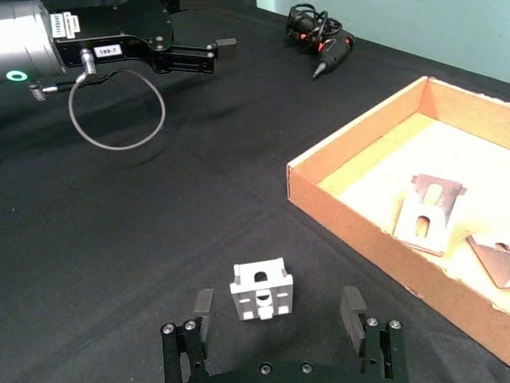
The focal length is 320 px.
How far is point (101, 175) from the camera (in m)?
0.31
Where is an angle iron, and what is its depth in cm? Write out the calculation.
Position in the image: (261, 289)
Opposite edges: (231, 295), (293, 285)
Size in pixels = sqrt((293 - 231)^2 + (295 - 285)^2) = 63 px
Real size: about 3.5 cm
Depth = focal length * real size / size in pixels = 320 * 3.5 / 63 = 17.8 cm
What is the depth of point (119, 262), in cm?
24.1
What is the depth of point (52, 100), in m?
0.43
